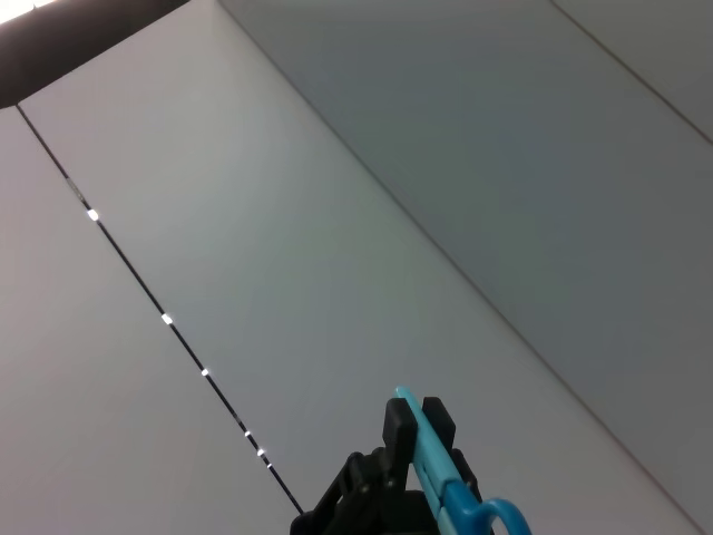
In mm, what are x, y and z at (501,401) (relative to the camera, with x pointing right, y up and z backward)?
(172, -166, -844)

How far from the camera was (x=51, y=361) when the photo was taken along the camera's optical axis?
0.845 m

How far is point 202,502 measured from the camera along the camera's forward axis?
0.794 meters

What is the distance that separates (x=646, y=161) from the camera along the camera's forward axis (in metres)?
0.567

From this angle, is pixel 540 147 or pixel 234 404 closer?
pixel 540 147

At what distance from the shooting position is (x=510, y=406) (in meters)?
0.842

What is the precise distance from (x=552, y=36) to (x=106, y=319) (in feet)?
2.057

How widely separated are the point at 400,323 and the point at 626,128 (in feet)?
1.327

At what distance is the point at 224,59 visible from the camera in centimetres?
103.5

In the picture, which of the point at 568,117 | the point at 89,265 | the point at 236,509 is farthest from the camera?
the point at 89,265

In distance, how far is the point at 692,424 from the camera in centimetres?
70.0

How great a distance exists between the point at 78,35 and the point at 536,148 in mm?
2451

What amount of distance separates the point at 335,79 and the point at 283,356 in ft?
1.228

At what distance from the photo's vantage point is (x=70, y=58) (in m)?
2.573

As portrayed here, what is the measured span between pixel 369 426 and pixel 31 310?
45.5 cm

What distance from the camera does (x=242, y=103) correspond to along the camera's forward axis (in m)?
1.007

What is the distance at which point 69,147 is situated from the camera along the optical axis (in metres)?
0.971

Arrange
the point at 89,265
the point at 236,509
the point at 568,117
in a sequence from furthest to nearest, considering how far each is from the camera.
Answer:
the point at 89,265, the point at 236,509, the point at 568,117

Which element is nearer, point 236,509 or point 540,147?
point 540,147

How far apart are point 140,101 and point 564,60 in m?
0.657

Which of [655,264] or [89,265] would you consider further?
[89,265]

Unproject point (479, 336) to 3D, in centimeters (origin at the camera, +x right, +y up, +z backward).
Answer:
(15.0, -8.7, -87.6)

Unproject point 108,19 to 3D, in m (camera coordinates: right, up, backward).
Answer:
(-0.993, 0.971, -2.651)
